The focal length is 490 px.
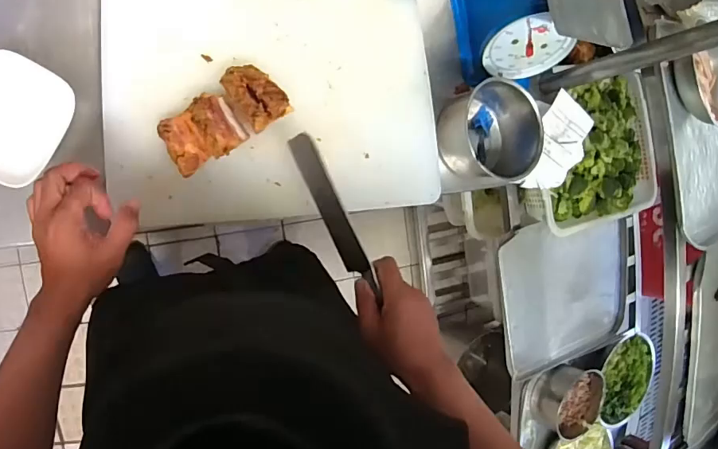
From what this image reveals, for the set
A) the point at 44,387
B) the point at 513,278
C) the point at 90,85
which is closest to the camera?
the point at 44,387

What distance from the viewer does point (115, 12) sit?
20.92 inches

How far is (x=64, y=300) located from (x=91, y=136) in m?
0.24

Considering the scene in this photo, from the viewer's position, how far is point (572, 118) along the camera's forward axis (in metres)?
0.70

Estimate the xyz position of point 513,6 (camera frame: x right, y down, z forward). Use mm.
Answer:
(228, -288, 609)

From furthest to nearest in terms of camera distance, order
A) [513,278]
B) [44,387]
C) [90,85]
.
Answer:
[513,278] > [90,85] > [44,387]

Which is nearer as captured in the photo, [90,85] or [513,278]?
[90,85]

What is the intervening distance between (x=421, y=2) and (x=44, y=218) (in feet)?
1.94

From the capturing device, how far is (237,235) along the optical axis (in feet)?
4.69

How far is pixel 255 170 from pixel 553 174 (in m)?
0.47

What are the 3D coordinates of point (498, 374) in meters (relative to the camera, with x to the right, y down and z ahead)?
(0.477, 0.483, 1.522)

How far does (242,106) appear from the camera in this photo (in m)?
0.55

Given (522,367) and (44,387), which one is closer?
(44,387)

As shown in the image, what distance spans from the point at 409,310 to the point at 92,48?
49.9 centimetres

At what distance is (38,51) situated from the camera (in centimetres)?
50.6

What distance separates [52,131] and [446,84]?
550 mm

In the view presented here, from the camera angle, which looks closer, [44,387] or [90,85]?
[44,387]

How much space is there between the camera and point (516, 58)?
70.3cm

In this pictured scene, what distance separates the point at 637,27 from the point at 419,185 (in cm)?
45.0

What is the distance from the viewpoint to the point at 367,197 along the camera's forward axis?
2.124 feet

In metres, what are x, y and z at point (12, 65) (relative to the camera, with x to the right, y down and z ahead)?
(-0.398, -0.188, 0.448)

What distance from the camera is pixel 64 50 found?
20.39 inches

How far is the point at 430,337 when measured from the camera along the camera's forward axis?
0.52 meters
